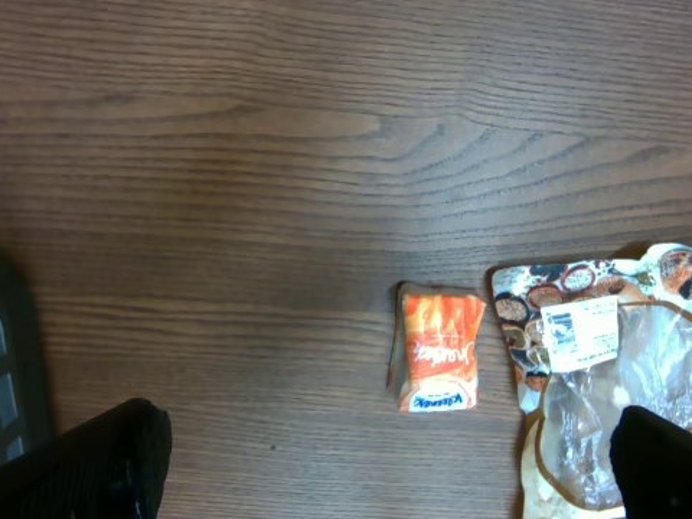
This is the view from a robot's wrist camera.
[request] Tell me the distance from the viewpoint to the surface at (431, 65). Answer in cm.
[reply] 28
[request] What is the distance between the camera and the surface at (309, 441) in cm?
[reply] 32
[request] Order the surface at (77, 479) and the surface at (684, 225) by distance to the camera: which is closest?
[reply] surface at (77, 479)
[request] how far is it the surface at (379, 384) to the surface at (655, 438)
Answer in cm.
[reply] 24
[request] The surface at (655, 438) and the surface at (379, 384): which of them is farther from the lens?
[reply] surface at (379, 384)
